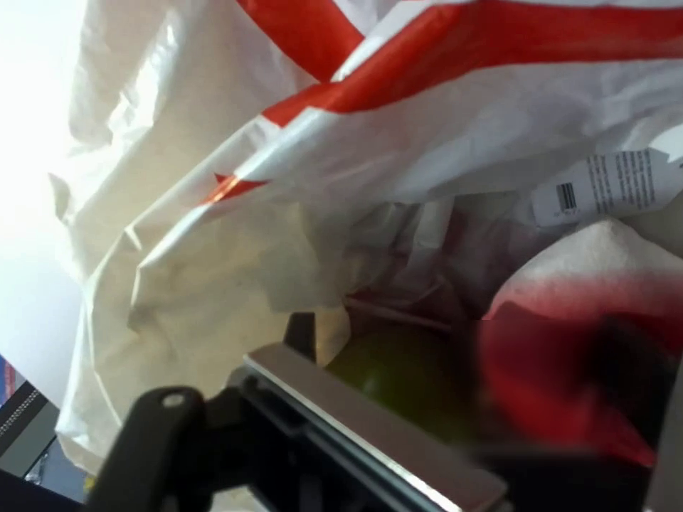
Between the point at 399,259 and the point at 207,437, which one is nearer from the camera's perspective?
the point at 207,437

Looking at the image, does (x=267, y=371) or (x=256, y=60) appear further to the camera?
(x=256, y=60)

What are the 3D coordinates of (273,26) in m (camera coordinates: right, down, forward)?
(-0.022, -0.075, 0.172)

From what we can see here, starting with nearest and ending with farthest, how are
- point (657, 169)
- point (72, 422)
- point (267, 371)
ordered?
point (267, 371) < point (657, 169) < point (72, 422)

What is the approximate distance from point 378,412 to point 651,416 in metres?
0.08

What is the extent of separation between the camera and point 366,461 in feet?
0.27

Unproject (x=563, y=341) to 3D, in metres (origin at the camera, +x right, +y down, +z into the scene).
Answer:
(0.067, 0.026, 0.156)

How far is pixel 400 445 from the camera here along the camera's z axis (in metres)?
0.08

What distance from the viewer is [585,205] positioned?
6.89 inches

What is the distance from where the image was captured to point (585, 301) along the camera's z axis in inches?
6.13

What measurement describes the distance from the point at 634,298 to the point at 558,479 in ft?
0.28

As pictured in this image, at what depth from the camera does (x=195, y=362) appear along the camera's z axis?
18.5 centimetres

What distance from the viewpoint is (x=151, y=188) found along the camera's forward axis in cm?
18.4

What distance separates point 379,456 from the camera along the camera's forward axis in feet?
0.27

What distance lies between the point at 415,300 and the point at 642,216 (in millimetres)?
87

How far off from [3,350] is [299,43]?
27.3 centimetres

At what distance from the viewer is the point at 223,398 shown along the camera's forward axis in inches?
4.38

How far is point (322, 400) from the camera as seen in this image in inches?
3.83

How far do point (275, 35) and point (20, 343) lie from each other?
252mm

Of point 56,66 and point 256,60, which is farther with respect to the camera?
point 56,66

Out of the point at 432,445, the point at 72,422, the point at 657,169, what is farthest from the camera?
the point at 72,422

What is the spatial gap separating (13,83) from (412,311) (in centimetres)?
18.5

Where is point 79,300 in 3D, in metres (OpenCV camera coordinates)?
(-0.139, 0.024, 0.283)
